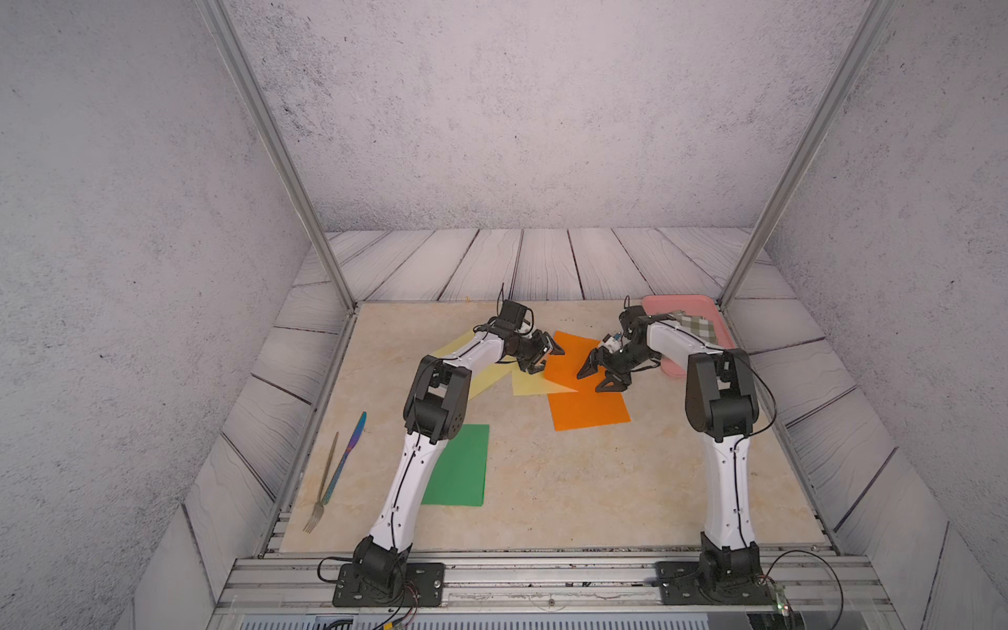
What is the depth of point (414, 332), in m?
1.166
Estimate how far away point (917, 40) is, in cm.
66.3
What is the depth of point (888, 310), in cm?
72.2
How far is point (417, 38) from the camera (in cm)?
75.8
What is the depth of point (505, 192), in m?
1.001
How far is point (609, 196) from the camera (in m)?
1.013
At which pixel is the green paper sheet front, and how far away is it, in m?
(462, 454), 0.708 m
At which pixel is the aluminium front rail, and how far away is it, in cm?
(483, 590), 74.5 cm
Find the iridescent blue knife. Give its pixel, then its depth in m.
(358, 431), 0.962 m
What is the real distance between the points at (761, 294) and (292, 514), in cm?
128.9
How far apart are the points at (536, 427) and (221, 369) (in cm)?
65.9
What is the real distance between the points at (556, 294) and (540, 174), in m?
0.403
